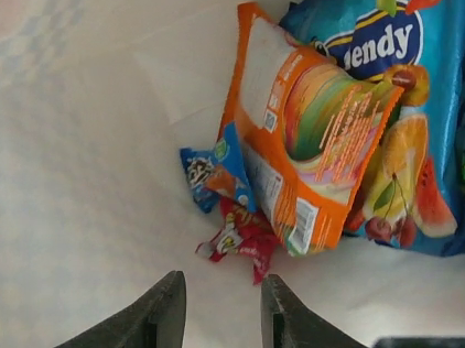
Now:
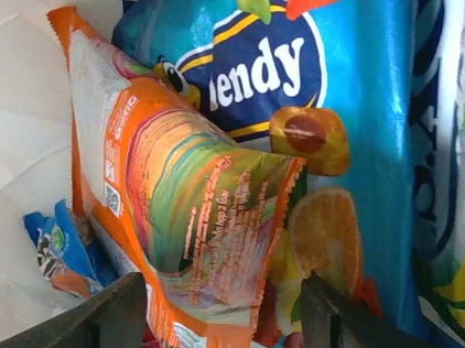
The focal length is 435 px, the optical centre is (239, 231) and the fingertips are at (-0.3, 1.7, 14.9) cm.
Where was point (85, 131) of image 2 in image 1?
[255, 80]
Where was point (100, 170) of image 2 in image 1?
[265, 102]
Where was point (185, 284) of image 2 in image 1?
[315, 166]
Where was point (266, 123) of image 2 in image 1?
[381, 75]
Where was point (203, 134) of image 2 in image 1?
[344, 75]
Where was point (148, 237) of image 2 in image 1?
[293, 140]
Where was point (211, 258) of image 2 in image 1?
[336, 147]
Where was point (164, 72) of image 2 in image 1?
[315, 47]
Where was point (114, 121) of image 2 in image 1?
[283, 70]
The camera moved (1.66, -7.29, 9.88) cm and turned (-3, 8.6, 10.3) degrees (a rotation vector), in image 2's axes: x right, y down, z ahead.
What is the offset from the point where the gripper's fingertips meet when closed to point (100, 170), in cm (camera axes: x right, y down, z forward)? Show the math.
In image 1: (265, 102)
Lens distortion: small
Without the rotation = (265, 102) rotated by (3, -8.6, -10.3) degrees = (174, 79)
Disparity in y = 79 − 170 = -91 px
Pixels from centre = 79 − 231 = -152 px
Depth = (focal length × move down − pixels from centre × move ahead) / disparity = (435 × (-7.29) − (-152) × 9.88) / (-91) = (-3171.15 − (-1501.76)) / (-91) = -1669.39 / (-91) = 18.3 cm
Right of the camera = (x − centre x) × depth / focal length = (100 − 239) × 18.3 / 435 = -5.8 cm
Down from the camera = (y − centre y) × depth / focal length = (170 − 231) × 18.3 / 435 = -2.6 cm
Offset = (right, down, depth) − fingertips = (-5.8, -2.6, 18.3) − (-0.3, 1.7, 14.9) = (-5.5, -4.3, 3.4) cm
Between the fingers? no
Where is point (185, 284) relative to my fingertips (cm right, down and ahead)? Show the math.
In image 1: (315, 166)
Lens distortion: small
Without the rotation = (315, 166) rotated by (3, -8.6, -10.3) degrees = (235, 137)
Disparity in y = 137 − 284 = -147 px
Pixels from centre = 137 − 231 = -94 px
Depth = (focal length × move down − pixels from centre × move ahead) / disparity = (435 × (-7.29) − (-94) × 9.88) / (-147) = (-3171.15 − (-928.72)) / (-147) = -2242.43 / (-147) = 15.3 cm
Right of the camera = (x − centre x) × depth / focal length = (185 − 239) × 15.3 / 435 = -1.9 cm
Down from the camera = (y − centre y) × depth / focal length = (284 − 231) × 15.3 / 435 = 1.9 cm
Offset = (right, down, depth) − fingertips = (-1.9, 1.9, 15.3) − (-0.3, 1.7, 14.9) = (-1.6, 0.2, 0.4) cm
Between the fingers? yes
